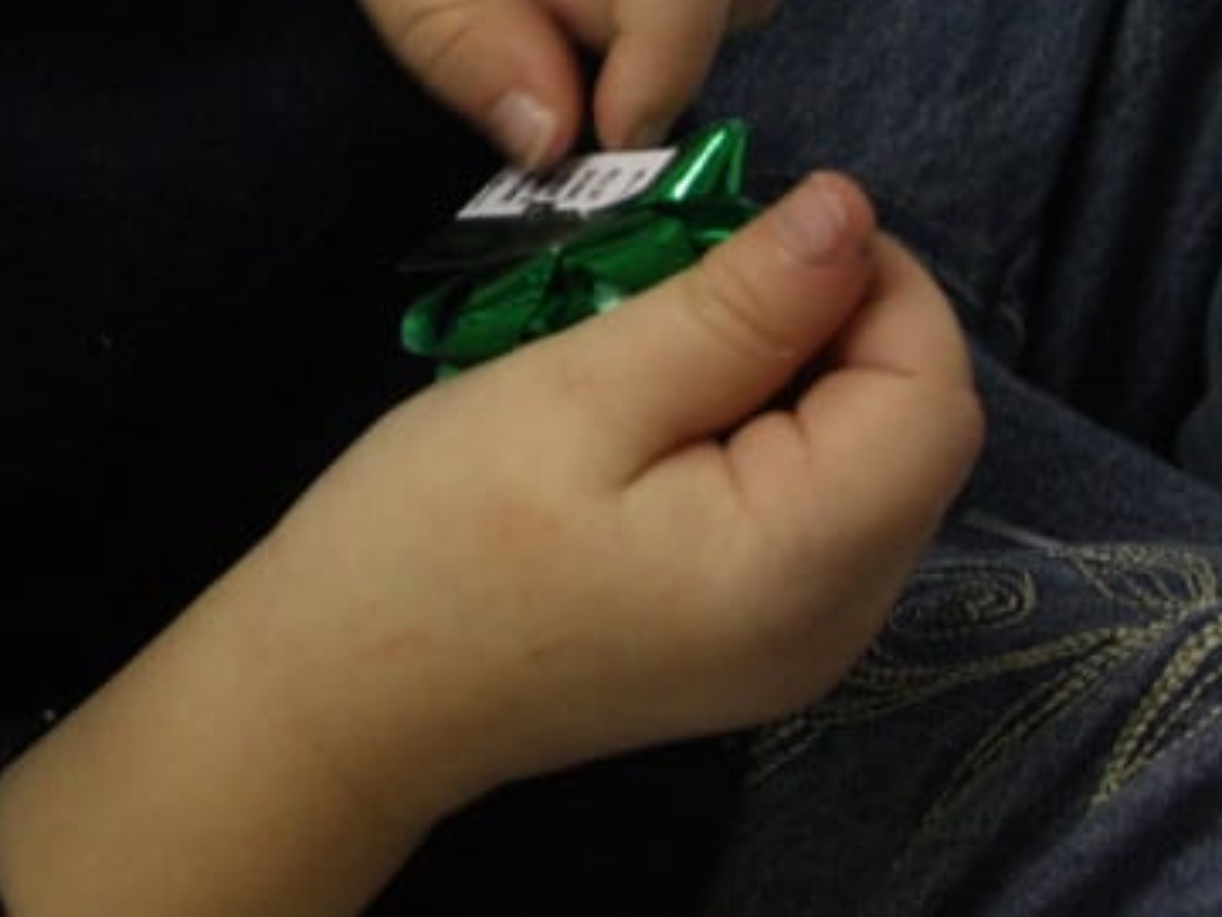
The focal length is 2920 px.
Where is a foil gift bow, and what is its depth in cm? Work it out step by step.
Pixel: (571, 242)
Edges: (402, 327), (741, 161)
Size in pixels = √((741 − 402)² + (327 − 161)²) = 377 px
Physical size ≈ 4.5 cm
Depth = focal length × physical size / size in pixels = 2920 × 4.5 / 377 = 34.9 cm
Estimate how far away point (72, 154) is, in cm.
38.5
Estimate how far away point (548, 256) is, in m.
0.346
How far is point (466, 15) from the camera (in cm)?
37.0
